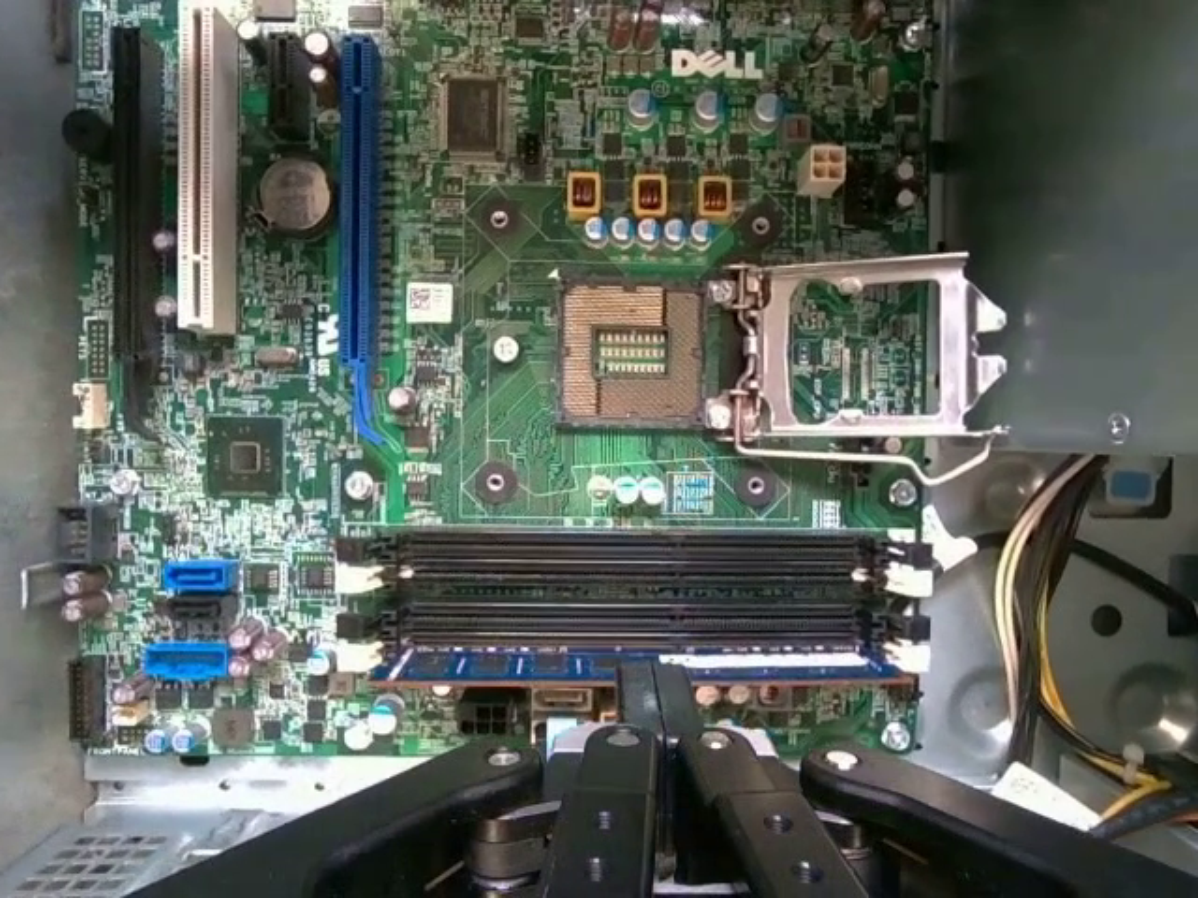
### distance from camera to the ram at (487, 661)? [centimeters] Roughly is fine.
20 cm.

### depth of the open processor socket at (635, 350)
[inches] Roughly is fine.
8 in.

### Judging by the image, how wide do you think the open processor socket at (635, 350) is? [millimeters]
40 mm.

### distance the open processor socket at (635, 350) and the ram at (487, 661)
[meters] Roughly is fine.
0.10 m.

